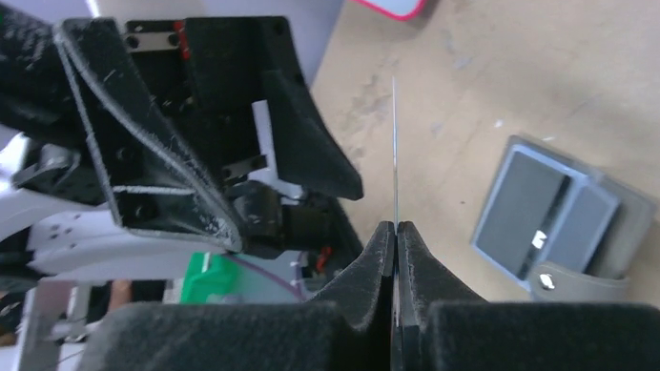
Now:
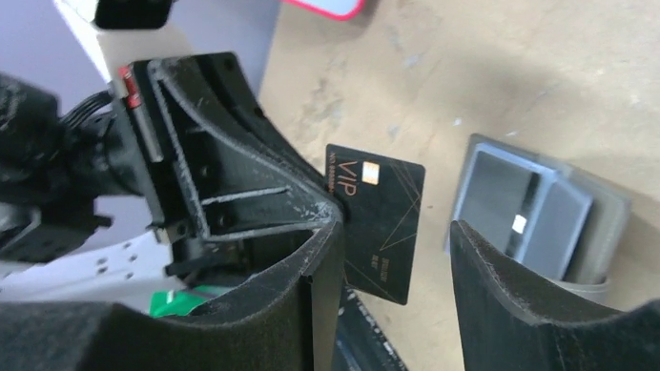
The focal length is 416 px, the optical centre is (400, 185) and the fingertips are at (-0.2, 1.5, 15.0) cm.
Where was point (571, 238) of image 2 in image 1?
[595, 236]
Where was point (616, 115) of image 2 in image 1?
[653, 128]
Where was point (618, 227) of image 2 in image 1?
[641, 230]
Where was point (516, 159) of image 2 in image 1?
[550, 162]
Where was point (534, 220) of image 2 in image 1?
[562, 219]
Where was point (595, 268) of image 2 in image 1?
[615, 265]
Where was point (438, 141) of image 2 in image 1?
[478, 140]
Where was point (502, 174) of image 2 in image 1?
[535, 174]
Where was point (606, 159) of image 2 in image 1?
[638, 169]
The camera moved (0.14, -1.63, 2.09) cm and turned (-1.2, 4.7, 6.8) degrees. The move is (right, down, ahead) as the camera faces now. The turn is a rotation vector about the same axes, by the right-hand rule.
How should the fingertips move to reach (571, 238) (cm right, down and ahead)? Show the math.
Match in image 1: (595, 236)
Lens distortion: small
With the camera's turn undone = (595, 236) rotated by (1.2, -4.7, -6.8) degrees = (559, 205)
Parallax in y = 205 - 238 = -33 px
Pixels from centre = 205 - 185 = 20 px
Depth = (focal length · move down - pixels from centre · move ahead) / parallax = (416 · (-1.63) - 20 · 2.09) / (-33) = (-678.08 - 41.8) / (-33) = -719.88 / (-33) = 21.8 cm
Right of the camera = (x - centre x) · depth / focal length = (571 - 400) · 21.8 / 416 = 9.0 cm
Down from the camera = (y - centre y) · depth / focal length = (238 - 185) · 21.8 / 416 = 2.8 cm
Offset = (right, down, depth) - fingertips = (9.0, 2.8, 21.8) - (-0.2, 1.5, 15.0) = (9.2, 1.3, 6.8) cm
Would closing now pinch that exact spot? no
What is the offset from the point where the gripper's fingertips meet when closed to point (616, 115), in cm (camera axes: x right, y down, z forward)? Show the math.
Match in image 1: (653, 128)
Lens distortion: small
With the camera's turn undone = (653, 128) rotated by (1.2, -4.7, -6.8) degrees = (601, 95)
Parallax in y = 95 - 115 = -20 px
Pixels from centre = 95 - 185 = -90 px
Depth = (focal length · move down - pixels from centre · move ahead) / parallax = (416 · (-1.63) - (-90) · 2.09) / (-20) = (-678.08 - (-188.1)) / (-20) = -489.98 / (-20) = 24.5 cm
Right of the camera = (x - centre x) · depth / focal length = (616 - 400) · 24.5 / 416 = 12.7 cm
Down from the camera = (y - centre y) · depth / focal length = (115 - 185) · 24.5 / 416 = -4.1 cm
Offset = (right, down, depth) - fingertips = (12.7, -4.1, 24.5) - (-0.2, 1.5, 15.0) = (12.9, -5.6, 9.5) cm
Would closing now pinch that exact spot? no
